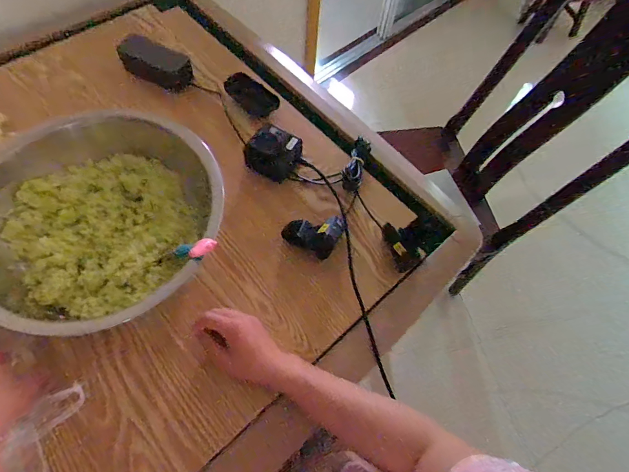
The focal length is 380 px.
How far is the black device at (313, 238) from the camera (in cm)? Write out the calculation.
Endpoints: (281, 231), (344, 231)
Actual size: about 9.7 cm
Apparent size = 344 - 281 = 63 px
Depth = focal length * actual size / apparent size = 380 * 9.7 / 63 = 58.5 cm
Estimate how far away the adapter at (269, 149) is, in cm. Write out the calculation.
Endpoints: (247, 141), (297, 166)
Actual size: about 9.6 cm
Apparent size = sqrt((297 - 247)^2 + (166 - 141)^2) = 56 px
Depth = focal length * actual size / apparent size = 380 * 9.6 / 56 = 65.1 cm
